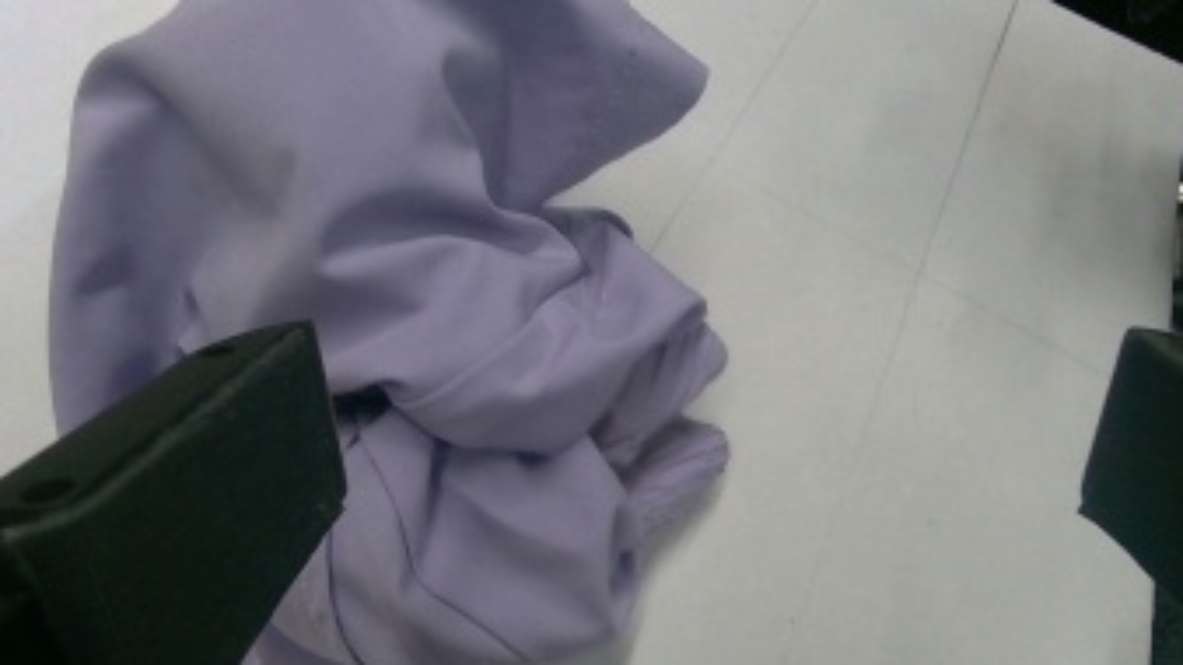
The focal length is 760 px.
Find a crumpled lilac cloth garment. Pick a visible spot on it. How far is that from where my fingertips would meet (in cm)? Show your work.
Where the fingertips would meet: pixel (695, 387), depth ≈ 10.8 cm
Crumpled lilac cloth garment: pixel (428, 351), depth ≈ 13.9 cm
Ahead = object depth - fingertip depth = 13.9 - 10.8 = 3.1 cm
Right of the fingertips ≈ -4.7 cm
Down from the fingertips ≈ -0.8 cm
Straight-line distance = √(ahead² + right² + down²) = √(3.1² + (-4.7)² + (-0.8)²) = 5.7 cm
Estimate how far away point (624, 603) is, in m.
0.179
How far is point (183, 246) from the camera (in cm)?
15.9
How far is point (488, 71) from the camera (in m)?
0.164
